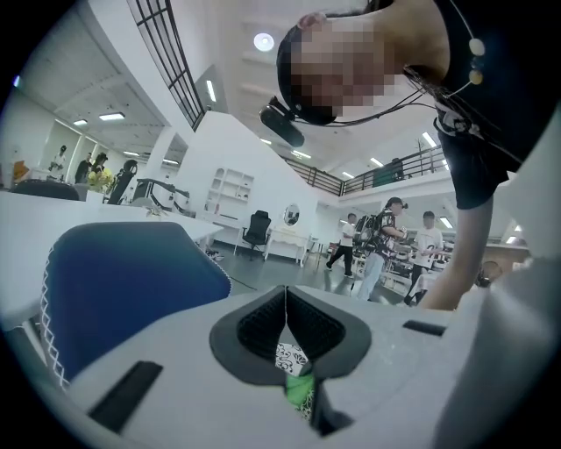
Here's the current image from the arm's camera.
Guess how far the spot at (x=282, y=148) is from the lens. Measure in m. 7.28
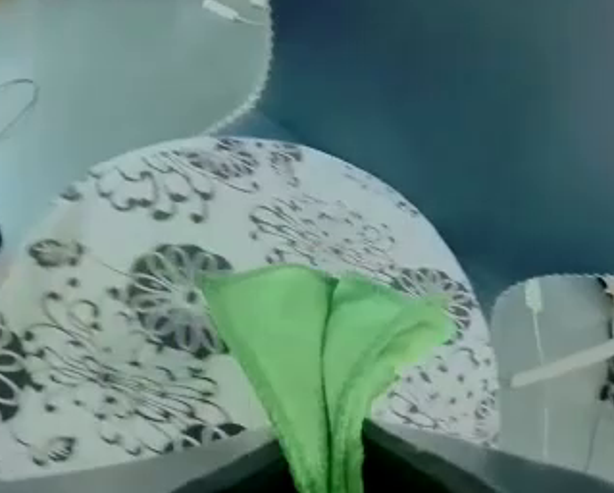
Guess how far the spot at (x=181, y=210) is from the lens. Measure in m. 0.19
